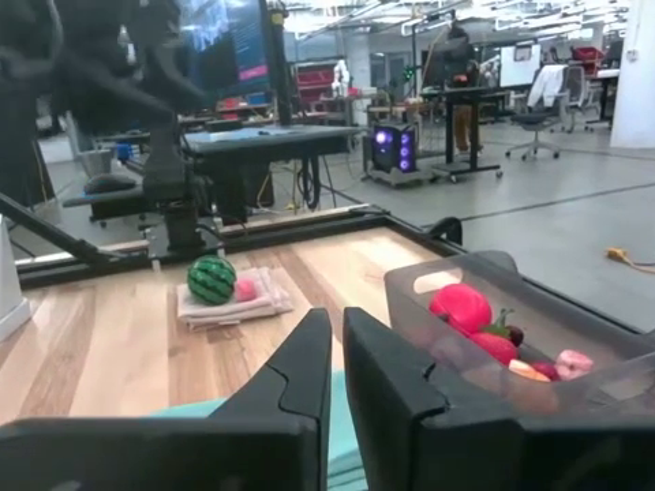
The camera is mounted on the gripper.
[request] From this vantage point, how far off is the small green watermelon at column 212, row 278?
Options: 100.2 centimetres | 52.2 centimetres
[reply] 52.2 centimetres
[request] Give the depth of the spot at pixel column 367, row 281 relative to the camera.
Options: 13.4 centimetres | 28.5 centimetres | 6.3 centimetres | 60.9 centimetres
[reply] 60.9 centimetres
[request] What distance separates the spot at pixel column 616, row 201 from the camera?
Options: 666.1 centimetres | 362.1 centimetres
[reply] 362.1 centimetres
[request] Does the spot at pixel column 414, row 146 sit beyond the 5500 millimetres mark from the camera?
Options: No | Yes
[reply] No
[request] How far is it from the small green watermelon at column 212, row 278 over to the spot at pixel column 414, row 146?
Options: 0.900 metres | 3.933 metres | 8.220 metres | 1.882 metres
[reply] 3.933 metres
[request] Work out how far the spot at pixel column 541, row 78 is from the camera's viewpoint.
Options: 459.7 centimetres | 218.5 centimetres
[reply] 459.7 centimetres
